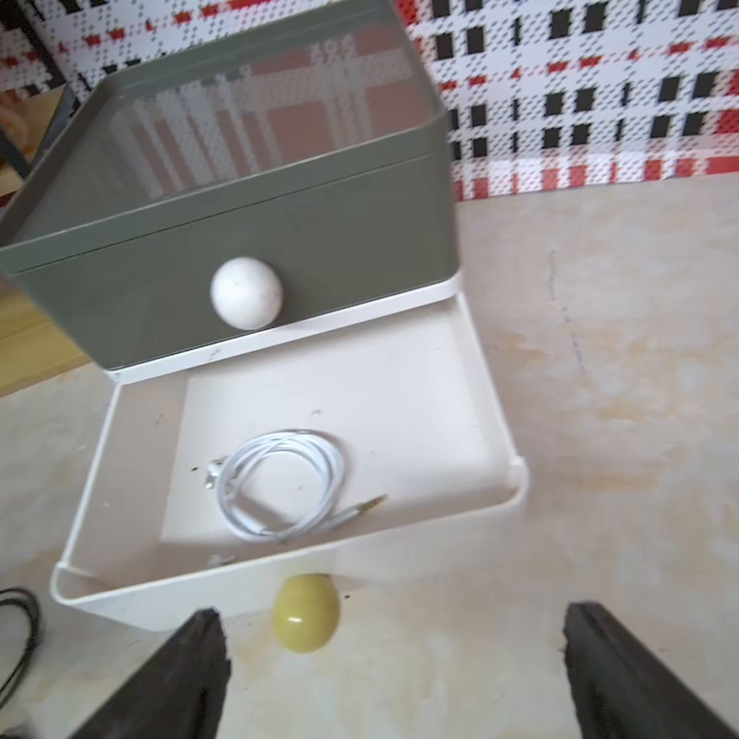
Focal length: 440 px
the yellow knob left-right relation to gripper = left
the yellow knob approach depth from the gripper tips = 2.4 inches
